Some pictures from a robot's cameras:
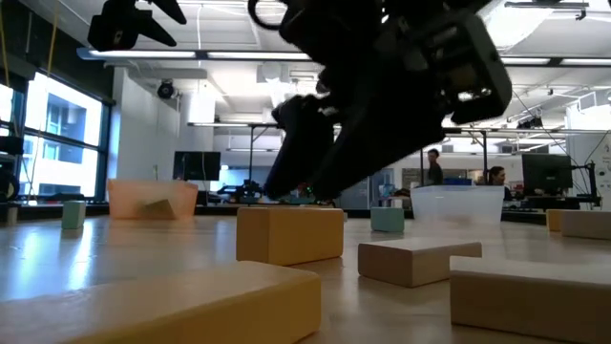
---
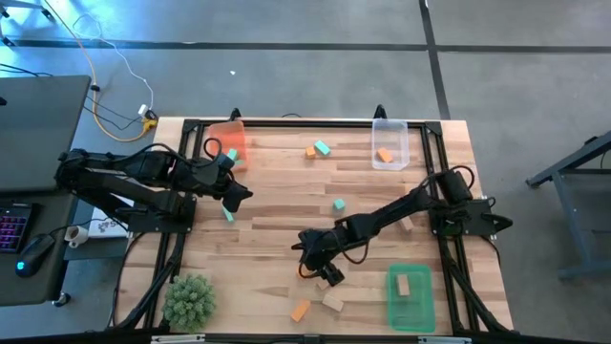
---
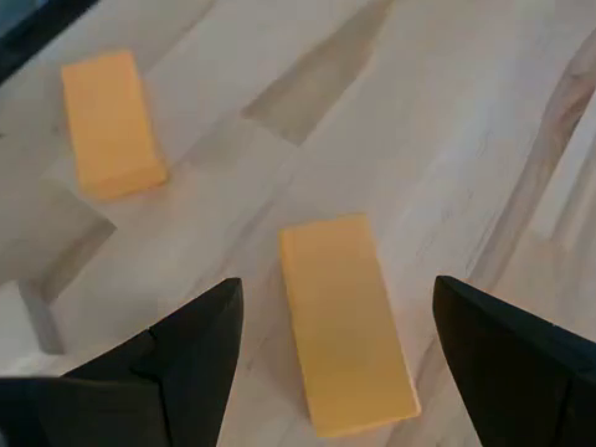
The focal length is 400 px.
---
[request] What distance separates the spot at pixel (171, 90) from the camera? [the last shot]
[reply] Roughly 17.9 centimeters
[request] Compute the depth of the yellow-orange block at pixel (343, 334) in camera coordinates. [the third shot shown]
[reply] Roughly 11.2 centimeters
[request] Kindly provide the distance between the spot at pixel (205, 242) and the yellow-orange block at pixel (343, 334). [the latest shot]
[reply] Roughly 6.7 centimeters
